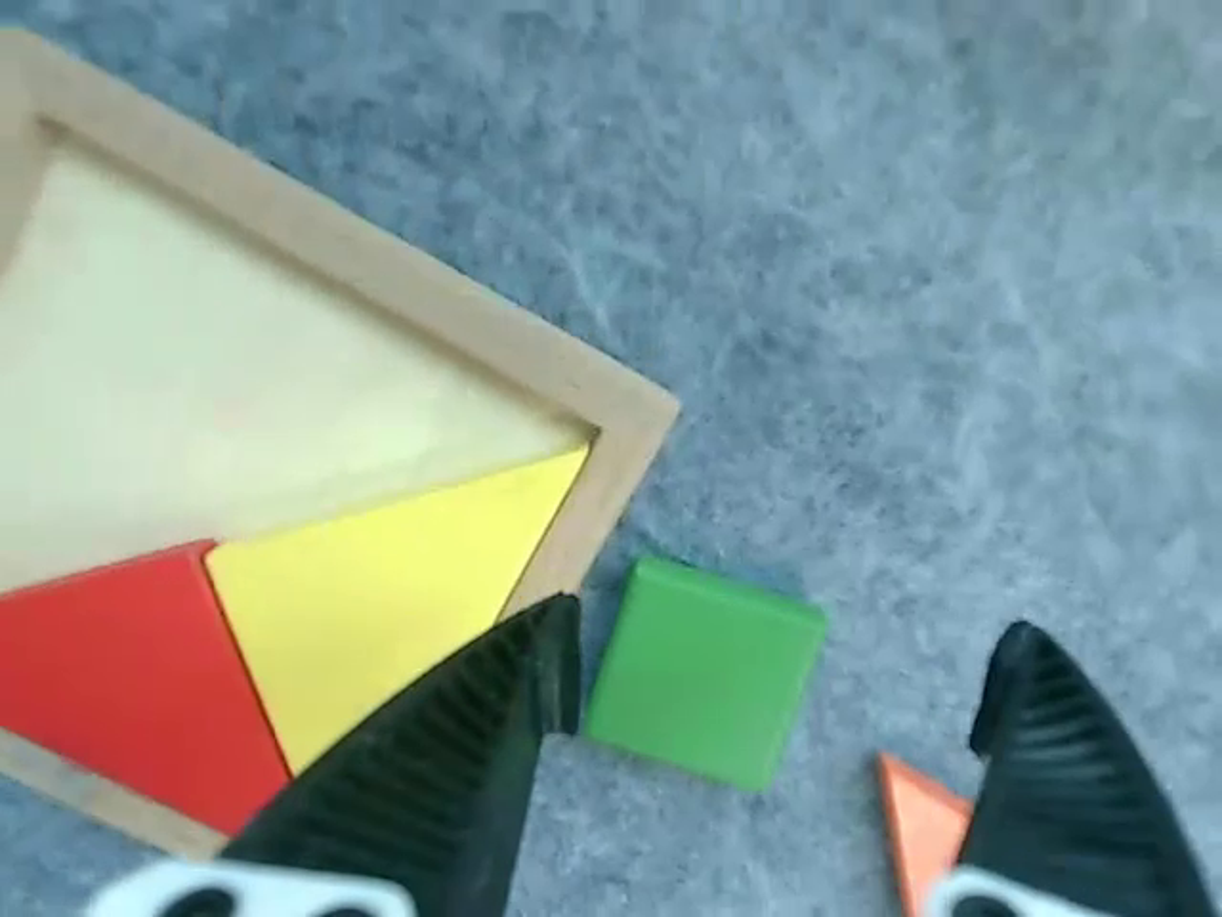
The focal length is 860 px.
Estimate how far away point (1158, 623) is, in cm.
16.0
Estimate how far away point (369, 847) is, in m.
0.08
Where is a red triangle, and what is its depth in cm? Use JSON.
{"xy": [107, 667], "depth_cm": 15.2}
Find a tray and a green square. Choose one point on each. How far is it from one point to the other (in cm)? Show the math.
Tray: at (632, 444), depth ≈ 14.5 cm
Green square: at (703, 667), depth ≈ 15.2 cm
Gap across the image ≈ 4.1 cm
Depth gap = 15.2 − 14.5 = 0.7 cm
Straight-line distance = √(gap across the image² + depth gap²) = √(4.1² + 0.7²) = 4.2 cm
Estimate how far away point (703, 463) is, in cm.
15.5
